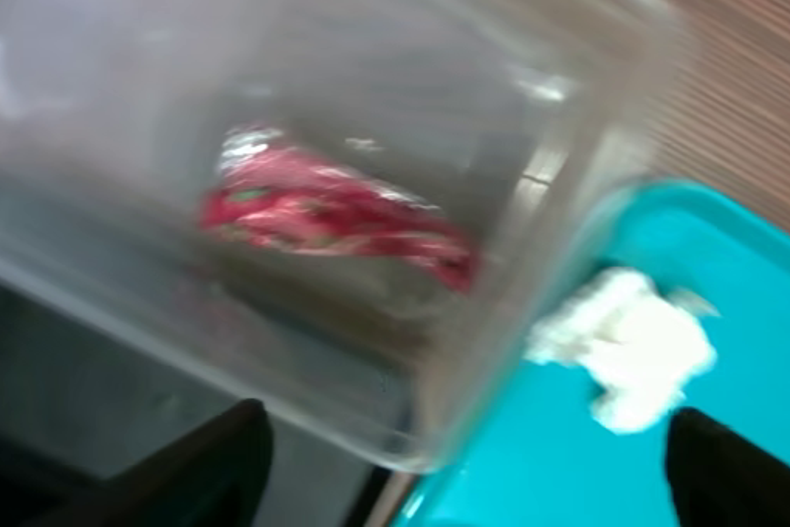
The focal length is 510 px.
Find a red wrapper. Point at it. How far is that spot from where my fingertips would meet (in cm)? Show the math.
Where the fingertips would meet: pixel (465, 428), depth ~ 9.5 cm
Red wrapper: pixel (295, 203), depth ~ 26.1 cm
Ahead = object depth - fingertip depth = 26.1 - 9.5 = 16.6 cm
Right of the fingertips ~ -9.0 cm
Down from the fingertips ~ -5.8 cm
Straight-line distance = sqrt(ahead**2 + right**2 + down**2) = sqrt(16.6**2 + (-9.0)**2 + (-5.8)**2) = 19.8 cm
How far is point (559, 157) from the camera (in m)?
0.266
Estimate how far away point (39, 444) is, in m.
0.295
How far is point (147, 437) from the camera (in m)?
0.293
